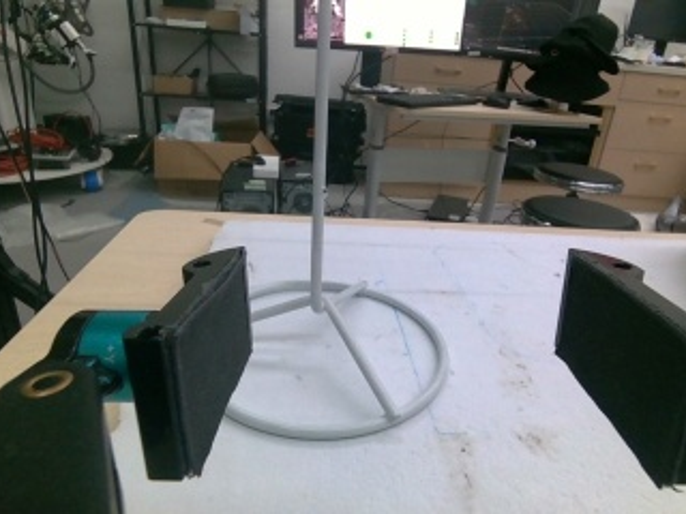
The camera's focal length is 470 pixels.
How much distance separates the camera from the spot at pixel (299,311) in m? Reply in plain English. The camera depth at the spot at pixel (299,311) is 0.29 m.
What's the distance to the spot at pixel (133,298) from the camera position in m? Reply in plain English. The camera is separated from the spot at pixel (133,298) by 0.33 m.
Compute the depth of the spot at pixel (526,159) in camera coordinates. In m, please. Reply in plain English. Relative to the camera, the spot at pixel (526,159) sits at a depth of 2.78 m.
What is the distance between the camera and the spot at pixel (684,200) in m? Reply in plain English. The photo places the spot at pixel (684,200) at a depth of 2.85 m.
